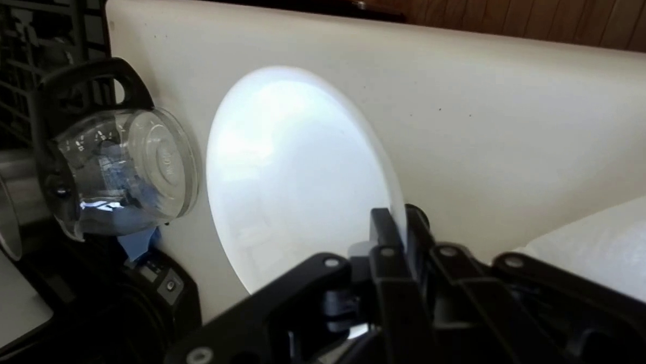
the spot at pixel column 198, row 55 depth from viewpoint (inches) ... 17.7
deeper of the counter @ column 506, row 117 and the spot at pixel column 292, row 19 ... spot at pixel column 292, row 19
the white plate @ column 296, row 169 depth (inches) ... 8.9
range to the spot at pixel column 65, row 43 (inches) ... 24.6
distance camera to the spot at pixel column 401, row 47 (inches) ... 11.5
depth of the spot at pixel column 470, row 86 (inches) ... 10.5
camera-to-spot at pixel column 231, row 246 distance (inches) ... 9.3
